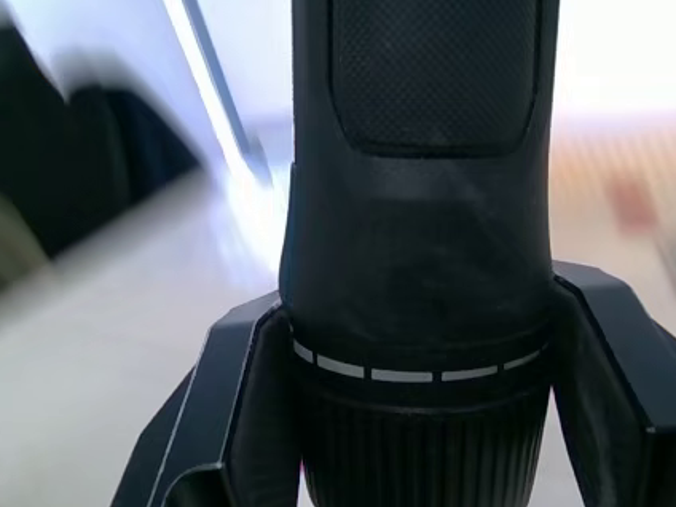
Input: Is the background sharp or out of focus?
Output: Out of focus
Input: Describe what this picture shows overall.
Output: A black device with a textured panel, a ring of grey dashes and a ribbed lower part fills the middle of the view, with angular dark parts on both sides of it. Behind it are a dark shape on the left and a warm, orange-tinted area on the right.
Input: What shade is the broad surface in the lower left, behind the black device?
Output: Pale, off-white
Input: Estimate how far from the lens the spot at (530,290) is. Reply in plain English.
Output: Approximately 7.7 centimeters.
Input: What is the depth value of the spot at (434,112)? Reply in plain English.
Output: The camera is 7.0 centimeters from the spot at (434,112).
Input: What's the z-distance of the spot at (420,310) from the camera? Reply in plain English.
Output: Close to 7.4 centimeters.
Input: How far from the camera would you say the point at (418,160) is? Reply in plain English.
Output: Roughly 7.1 centimeters.
